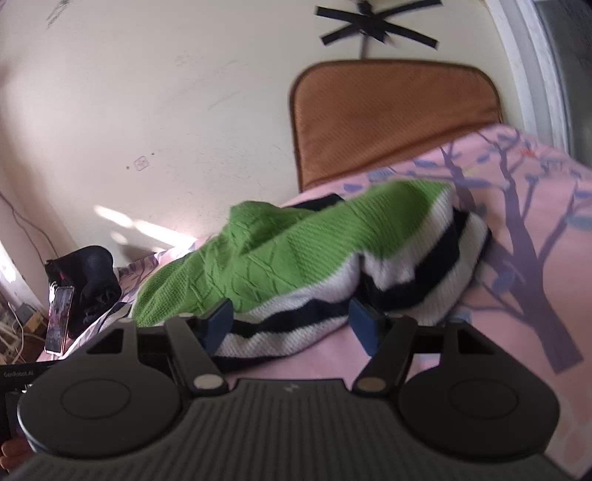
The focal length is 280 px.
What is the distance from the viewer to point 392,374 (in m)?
0.06

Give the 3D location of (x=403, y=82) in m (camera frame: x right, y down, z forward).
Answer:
(0.176, -0.247, 0.355)

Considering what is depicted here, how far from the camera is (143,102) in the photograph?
0.41m

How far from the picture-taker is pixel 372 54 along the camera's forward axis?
1.151 ft

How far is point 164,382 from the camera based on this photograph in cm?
5.5

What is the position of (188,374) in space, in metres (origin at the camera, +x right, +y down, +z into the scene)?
(-0.026, 0.034, 0.060)

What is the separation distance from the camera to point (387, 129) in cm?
39.6

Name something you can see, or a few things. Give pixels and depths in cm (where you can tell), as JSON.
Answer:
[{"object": "sweater", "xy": [278, 259]}, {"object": "phone", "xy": [59, 318], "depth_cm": 42.9}]

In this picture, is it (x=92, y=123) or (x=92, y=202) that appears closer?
(x=92, y=123)

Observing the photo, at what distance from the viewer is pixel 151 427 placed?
40mm

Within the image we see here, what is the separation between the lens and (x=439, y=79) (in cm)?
34.3

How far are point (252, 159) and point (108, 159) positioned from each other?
32.1 cm

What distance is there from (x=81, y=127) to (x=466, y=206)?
70.0 cm

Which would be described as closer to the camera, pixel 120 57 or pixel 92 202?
pixel 120 57

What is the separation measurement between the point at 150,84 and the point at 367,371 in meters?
0.54

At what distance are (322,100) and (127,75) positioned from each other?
371 millimetres

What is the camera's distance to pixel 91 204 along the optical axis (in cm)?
53.8

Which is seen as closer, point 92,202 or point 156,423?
point 156,423
